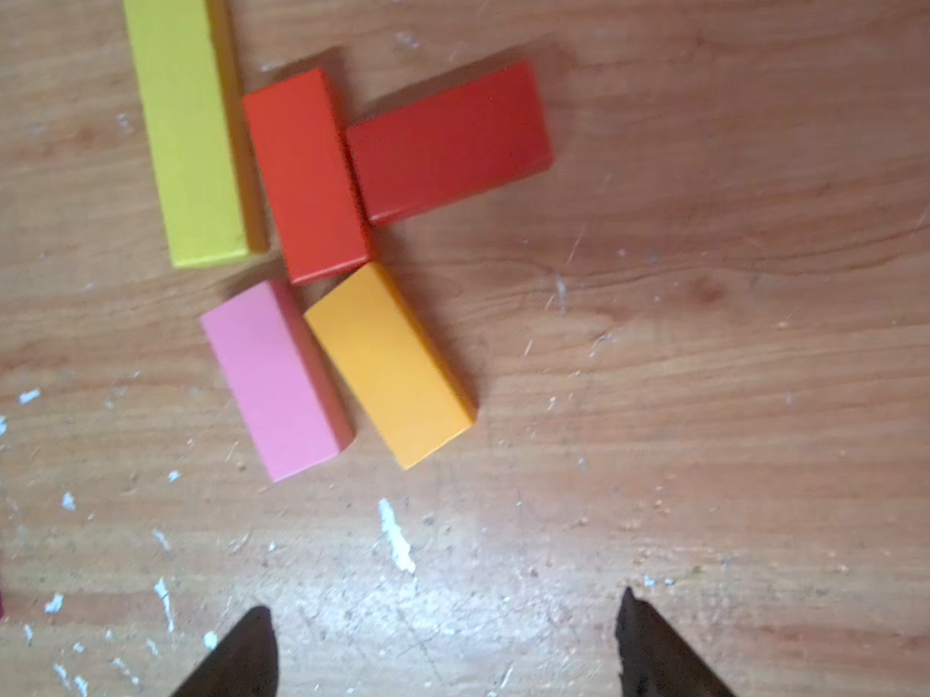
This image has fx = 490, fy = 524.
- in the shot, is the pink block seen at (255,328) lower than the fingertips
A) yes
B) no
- B)
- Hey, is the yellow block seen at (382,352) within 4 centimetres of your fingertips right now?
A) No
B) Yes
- A)
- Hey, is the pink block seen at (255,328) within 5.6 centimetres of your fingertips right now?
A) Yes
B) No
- B)
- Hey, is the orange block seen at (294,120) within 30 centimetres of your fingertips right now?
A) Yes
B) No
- A)
